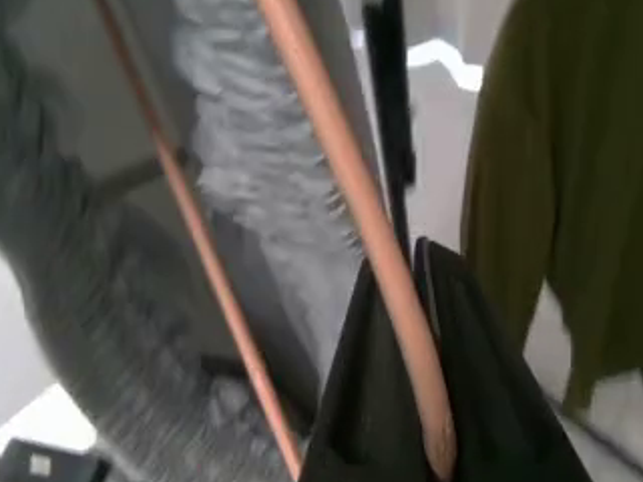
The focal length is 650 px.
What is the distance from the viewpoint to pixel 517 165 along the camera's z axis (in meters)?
0.460

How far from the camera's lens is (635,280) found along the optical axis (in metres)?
0.564

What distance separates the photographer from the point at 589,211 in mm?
484

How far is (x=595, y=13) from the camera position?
378 millimetres

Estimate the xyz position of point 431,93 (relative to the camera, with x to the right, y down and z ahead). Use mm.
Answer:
(292, -391, 1738)

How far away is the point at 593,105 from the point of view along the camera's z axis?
1.377 ft

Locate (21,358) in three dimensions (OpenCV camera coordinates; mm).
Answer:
(-643, 253, 1419)

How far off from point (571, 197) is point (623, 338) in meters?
0.229

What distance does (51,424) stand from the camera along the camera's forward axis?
1.304 m

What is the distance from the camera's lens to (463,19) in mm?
1546

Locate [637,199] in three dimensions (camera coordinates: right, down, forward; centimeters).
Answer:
(23.9, -3.1, 48.0)

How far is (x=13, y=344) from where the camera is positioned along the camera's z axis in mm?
1445

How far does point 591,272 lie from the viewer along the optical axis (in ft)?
1.751
